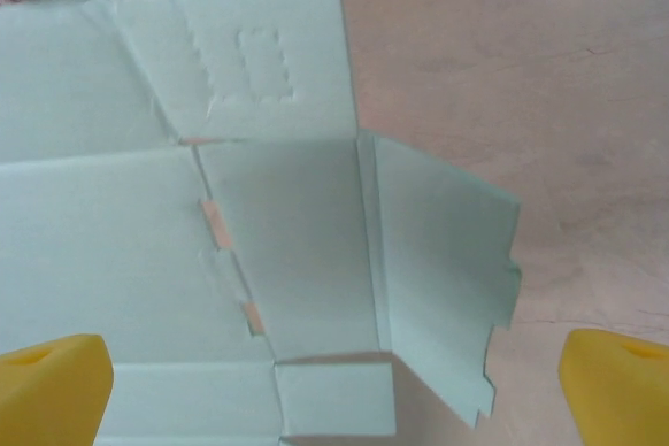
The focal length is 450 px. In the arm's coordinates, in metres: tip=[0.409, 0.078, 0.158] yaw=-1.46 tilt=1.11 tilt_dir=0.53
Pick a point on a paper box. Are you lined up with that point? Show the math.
Paper box: pixel (179, 195)
Where the gripper would land if lowered straight down: (460, 376)
Offset right in the picture ≈ -0.042 m
Offset up in the picture ≈ 0.046 m
Picture right, in the arm's axes = (cos(yaw), sin(yaw)) = (cos(-1.46), sin(-1.46)) = (0.111, -0.994)
Picture up, in the arm's axes = (-sin(yaw), cos(yaw)) = (0.994, 0.111)
Move = offset right × picture right + offset up × picture up = -0.042 × (0.111, -0.994) + 0.046 × (0.994, 0.111) = (0.041, 0.047) m
New position = tip + move = (0.409, 0.078) + (0.041, 0.047) = (0.450, 0.125) m
Length of the move = √(0.041² + 0.047²) = 0.062 m
Lined up (within 0.02 m)? 0.062 ≥ 0.02, so no
